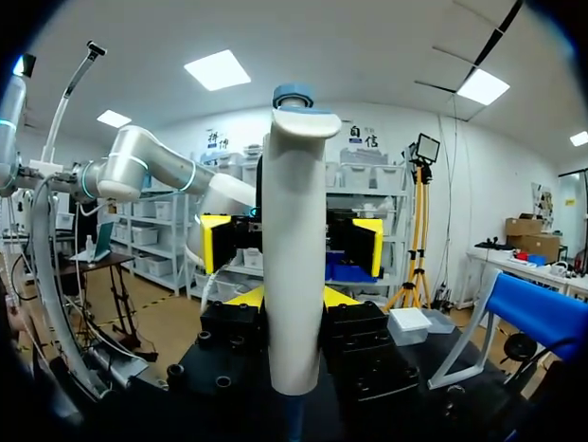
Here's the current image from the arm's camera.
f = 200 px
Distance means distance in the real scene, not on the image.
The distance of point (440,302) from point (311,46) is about 3.22 m.
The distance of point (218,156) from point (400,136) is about 2.46 m.
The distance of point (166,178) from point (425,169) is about 2.00 m.
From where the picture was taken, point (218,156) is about 2.57 m away.
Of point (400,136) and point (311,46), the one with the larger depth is point (400,136).
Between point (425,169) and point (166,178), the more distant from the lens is point (425,169).
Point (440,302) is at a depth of 1.90 m.
